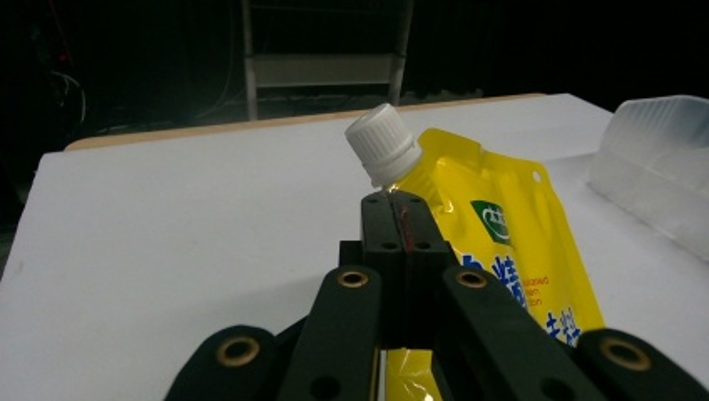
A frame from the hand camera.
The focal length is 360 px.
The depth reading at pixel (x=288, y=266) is 274 millimeters.
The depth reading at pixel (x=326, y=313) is 62 millimeters.
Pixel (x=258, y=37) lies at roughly 1546 millimeters from the camera.
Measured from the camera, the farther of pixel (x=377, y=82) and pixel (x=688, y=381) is pixel (x=377, y=82).
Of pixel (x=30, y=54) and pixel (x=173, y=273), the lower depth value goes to pixel (x=173, y=273).
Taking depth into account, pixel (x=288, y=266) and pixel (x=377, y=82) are 1738 millimeters apart.
